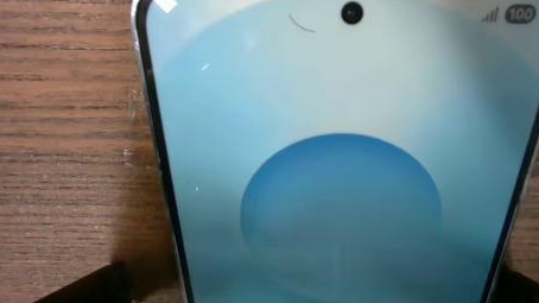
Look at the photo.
(1) What planar move lines the claw up with the small rectangular smartphone at (352, 90), no forward motion in centimeters? Reply in plain English.
Solution: Lining up the fingers on the small rectangular smartphone at (352, 90) means moving them 0.7 centimetres to the right and 5.2 centimetres up.
